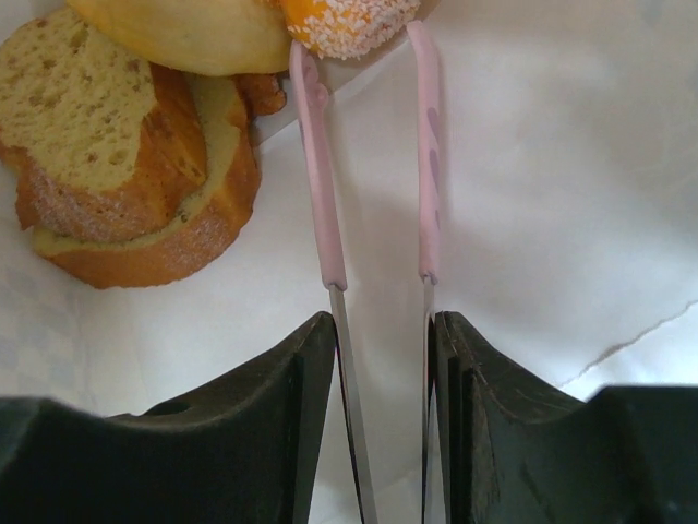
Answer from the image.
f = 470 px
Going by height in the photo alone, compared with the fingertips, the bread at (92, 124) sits higher.
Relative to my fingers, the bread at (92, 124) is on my left.
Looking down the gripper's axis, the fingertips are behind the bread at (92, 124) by 7 cm.
